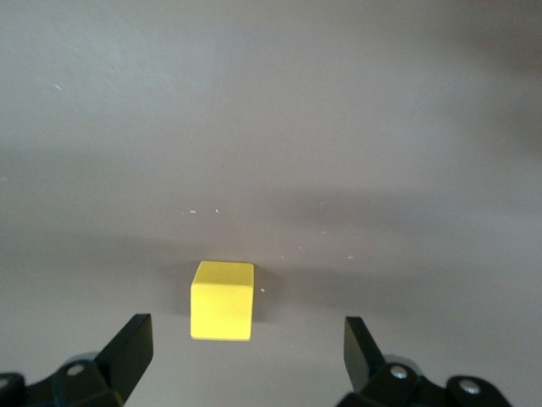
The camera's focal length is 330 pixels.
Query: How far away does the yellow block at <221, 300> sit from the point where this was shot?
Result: 260 millimeters
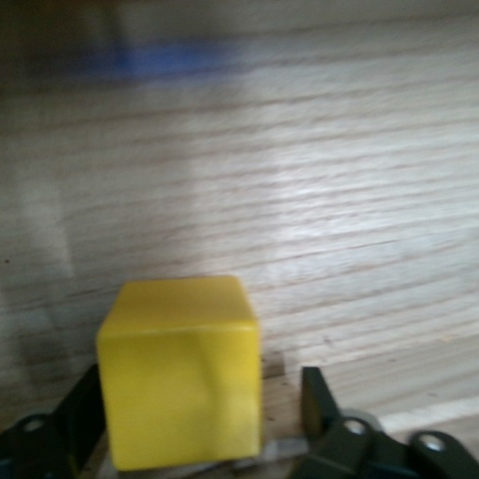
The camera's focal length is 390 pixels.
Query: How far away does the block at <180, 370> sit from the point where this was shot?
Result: 118 millimeters
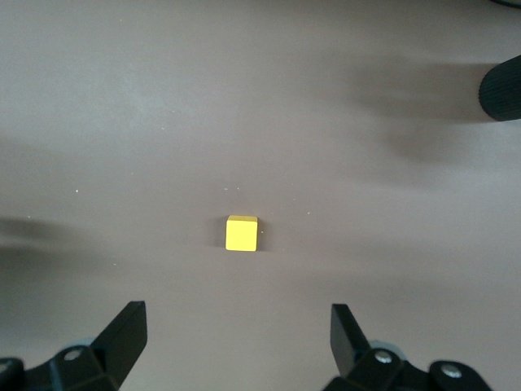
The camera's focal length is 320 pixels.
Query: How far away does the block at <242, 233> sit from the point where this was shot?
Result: 514 millimeters
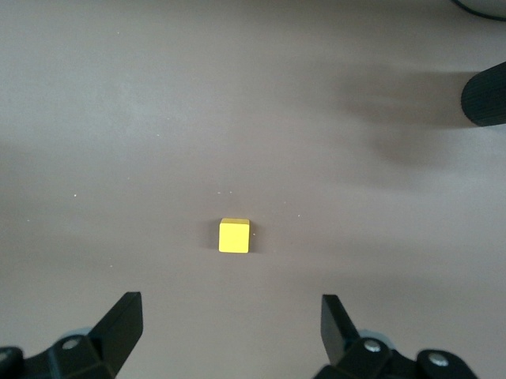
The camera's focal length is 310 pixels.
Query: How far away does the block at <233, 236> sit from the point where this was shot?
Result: 515 millimeters
